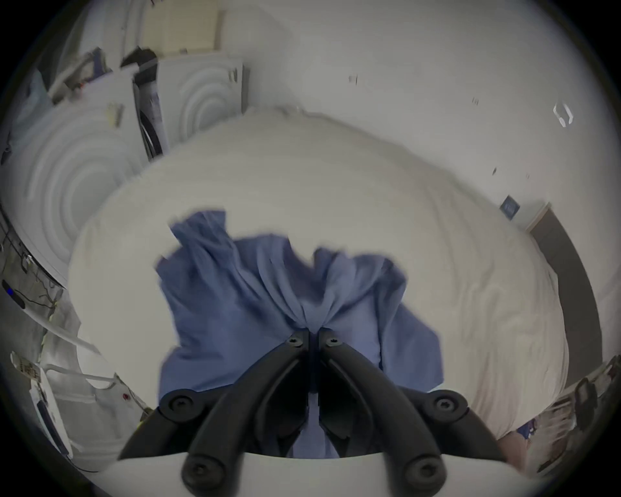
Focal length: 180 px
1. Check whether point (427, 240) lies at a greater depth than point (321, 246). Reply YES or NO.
YES
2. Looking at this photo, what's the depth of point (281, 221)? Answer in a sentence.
It's 33.0cm away.
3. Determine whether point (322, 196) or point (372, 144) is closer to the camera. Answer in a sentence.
Point (322, 196) is the nearer one.
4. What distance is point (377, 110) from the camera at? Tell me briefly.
75.0cm from the camera.
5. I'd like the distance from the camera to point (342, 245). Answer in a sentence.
It's about 32.4cm away.
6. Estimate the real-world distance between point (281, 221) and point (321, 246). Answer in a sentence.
They're about 8.7cm apart.
